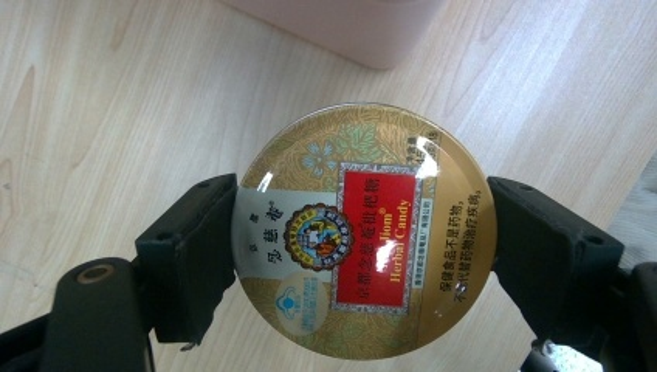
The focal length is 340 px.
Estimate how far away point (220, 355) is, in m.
0.26
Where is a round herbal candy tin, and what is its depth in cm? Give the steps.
Pixel: (366, 228)
Edges: (233, 231), (495, 231)
Apparent size = 495 - 233 = 262 px
Physical size ~ 6.8 cm
Depth = focal length * physical size / apparent size = 340 * 6.8 / 262 = 8.8 cm
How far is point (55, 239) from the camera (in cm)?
25.8
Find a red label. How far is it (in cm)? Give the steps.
Pixel: (377, 192)
Edges: (371, 304), (380, 174)
Apparent size = sqrt((380 - 371)**2 + (304 - 174)**2) = 130 px
Physical size ~ 3.4 cm
Depth = focal length * physical size / apparent size = 340 * 3.4 / 130 = 8.9 cm
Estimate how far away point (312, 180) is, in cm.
8.4
